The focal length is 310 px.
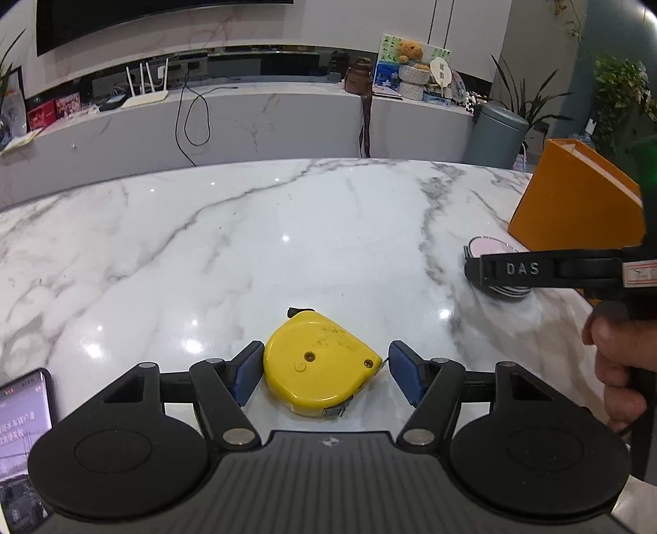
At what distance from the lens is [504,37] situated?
1.124 meters

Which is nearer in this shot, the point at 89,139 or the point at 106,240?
the point at 106,240

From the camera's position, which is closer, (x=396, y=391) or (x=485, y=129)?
(x=396, y=391)

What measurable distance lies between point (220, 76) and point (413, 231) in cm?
138.5

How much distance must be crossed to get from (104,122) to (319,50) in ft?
3.324

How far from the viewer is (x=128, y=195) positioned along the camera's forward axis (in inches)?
10.80

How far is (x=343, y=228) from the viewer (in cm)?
26.6

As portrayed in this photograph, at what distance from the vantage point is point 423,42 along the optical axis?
114.9 centimetres

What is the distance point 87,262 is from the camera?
0.201m

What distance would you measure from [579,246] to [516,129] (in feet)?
3.877

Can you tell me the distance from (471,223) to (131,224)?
1.122 ft

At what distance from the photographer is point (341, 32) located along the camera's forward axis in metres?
1.075

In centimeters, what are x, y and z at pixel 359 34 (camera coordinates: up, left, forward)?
(110.6, -13.8, 109.1)

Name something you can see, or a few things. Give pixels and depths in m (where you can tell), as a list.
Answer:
- low marble counter (246, 119): 1.072 m
- mirror (490, 249)
- phone (23, 419)
- orange box (575, 206): 0.220 m
- yellow tape measure (318, 364): 0.132 m
- grey bin (495, 134): 1.123 m

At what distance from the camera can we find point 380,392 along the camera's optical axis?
0.162 metres

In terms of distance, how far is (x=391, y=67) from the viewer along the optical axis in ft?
3.952

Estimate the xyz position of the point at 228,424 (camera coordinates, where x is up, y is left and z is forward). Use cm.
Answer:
(-3.6, 2.4, 6.4)

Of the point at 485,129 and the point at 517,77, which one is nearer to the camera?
the point at 485,129
